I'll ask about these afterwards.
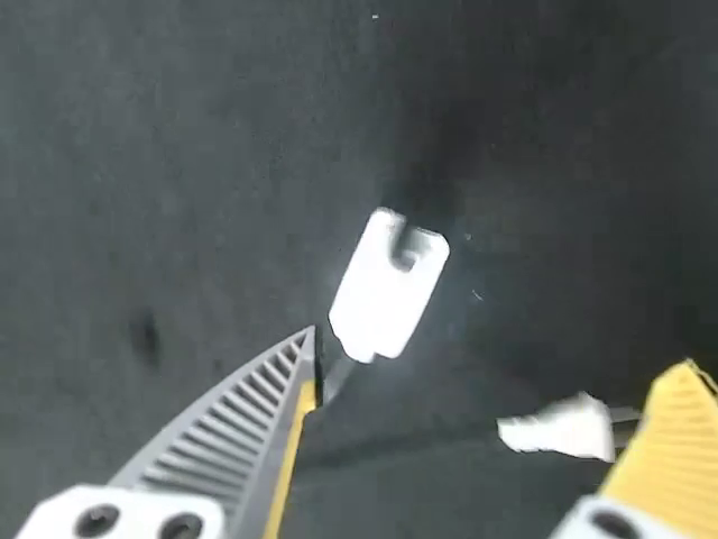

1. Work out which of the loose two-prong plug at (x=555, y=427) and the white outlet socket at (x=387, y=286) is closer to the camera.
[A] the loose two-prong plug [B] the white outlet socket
[B]
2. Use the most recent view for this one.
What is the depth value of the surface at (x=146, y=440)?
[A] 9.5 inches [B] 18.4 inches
[A]
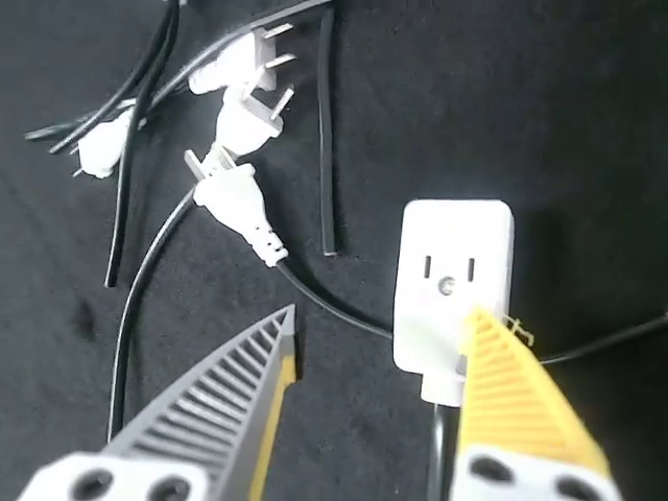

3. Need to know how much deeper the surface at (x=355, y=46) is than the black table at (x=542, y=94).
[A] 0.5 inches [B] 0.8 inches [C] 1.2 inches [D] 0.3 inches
[C]
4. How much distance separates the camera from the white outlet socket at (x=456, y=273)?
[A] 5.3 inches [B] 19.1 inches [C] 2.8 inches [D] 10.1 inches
[A]
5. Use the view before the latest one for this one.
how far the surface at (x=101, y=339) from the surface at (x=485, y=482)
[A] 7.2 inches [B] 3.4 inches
[A]
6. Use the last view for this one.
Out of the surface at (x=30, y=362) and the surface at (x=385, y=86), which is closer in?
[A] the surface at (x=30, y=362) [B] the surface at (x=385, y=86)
[B]
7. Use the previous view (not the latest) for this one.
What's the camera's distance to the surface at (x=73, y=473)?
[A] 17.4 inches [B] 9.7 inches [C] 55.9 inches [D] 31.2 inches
[B]
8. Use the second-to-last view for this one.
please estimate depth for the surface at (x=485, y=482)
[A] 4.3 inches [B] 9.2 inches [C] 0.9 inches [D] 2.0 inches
[B]
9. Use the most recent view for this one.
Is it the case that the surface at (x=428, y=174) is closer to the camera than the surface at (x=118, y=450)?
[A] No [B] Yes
[A]
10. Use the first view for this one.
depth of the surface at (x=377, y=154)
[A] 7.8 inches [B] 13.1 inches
[A]
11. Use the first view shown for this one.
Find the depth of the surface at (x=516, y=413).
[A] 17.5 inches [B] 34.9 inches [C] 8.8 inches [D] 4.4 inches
[C]
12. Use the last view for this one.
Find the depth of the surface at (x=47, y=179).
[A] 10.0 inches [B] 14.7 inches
[A]
